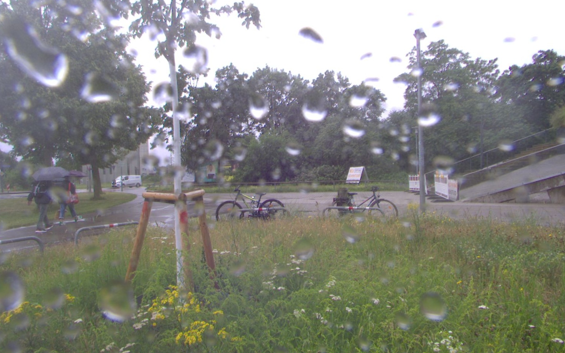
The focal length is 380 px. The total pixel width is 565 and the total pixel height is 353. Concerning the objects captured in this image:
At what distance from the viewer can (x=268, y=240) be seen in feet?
21.0

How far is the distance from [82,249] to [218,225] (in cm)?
316

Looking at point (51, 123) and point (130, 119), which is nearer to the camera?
point (51, 123)

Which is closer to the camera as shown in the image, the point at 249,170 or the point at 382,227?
the point at 382,227

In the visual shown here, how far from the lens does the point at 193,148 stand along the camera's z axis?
161ft

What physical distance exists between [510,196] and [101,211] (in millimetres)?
16868

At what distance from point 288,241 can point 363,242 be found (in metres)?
1.27

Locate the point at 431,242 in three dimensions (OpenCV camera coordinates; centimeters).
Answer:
(246, 105, 623)

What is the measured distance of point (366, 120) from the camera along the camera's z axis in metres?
48.7

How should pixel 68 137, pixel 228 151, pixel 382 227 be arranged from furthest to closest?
pixel 228 151 > pixel 68 137 > pixel 382 227

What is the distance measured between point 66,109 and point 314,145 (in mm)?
33737

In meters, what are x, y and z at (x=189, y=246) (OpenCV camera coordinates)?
(-1.52, 1.10, 6.07)

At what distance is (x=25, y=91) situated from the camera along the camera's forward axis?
14.8 metres

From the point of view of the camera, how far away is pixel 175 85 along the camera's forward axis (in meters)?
3.36

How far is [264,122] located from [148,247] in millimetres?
59490

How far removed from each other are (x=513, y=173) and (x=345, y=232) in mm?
11037

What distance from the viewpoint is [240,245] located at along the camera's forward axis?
6130mm

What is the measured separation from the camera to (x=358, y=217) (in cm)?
807

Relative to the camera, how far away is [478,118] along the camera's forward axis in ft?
125

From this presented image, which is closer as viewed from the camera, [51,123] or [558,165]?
[558,165]

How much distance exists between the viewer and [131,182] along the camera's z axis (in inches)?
2394

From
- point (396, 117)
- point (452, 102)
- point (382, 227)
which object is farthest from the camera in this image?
point (396, 117)

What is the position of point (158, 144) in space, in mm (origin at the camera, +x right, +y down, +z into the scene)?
(-16131, -3922, 48685)
